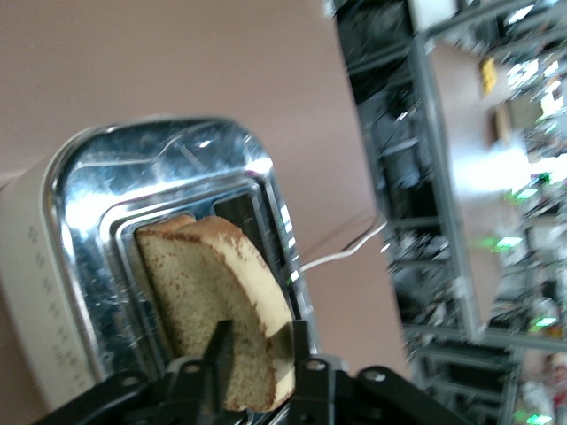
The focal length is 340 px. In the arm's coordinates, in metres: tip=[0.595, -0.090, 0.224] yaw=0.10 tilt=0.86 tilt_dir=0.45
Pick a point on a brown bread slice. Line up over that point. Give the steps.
Brown bread slice: pixel (208, 293)
Spot straight below the gripper: (92, 305)
Offset right in the image ≈ -0.022 m, ignoring height (the point only appears right of the landing spot because of the viewpoint)
Offset up in the image ≈ 0.022 m
Image right, in the arm's axes = (cos(yaw), sin(yaw)) = (cos(0.10), sin(0.10)) = (0.995, 0.100)
Image up, in the arm's axes = (-sin(yaw), cos(yaw)) = (-0.100, 0.995)
Move = offset right × image right + offset up × image up = -0.022 × (0.995, 0.100) + 0.022 × (-0.100, 0.995) = (-0.024, 0.020) m
Target = tip + move = (0.595, -0.090) + (-0.024, 0.020) = (0.571, -0.070) m
Distance to move = √((-0.024)² + 0.020²) = 0.031 m
Already lined up (within 0.02 m)? 0.031 ≥ 0.02, so no
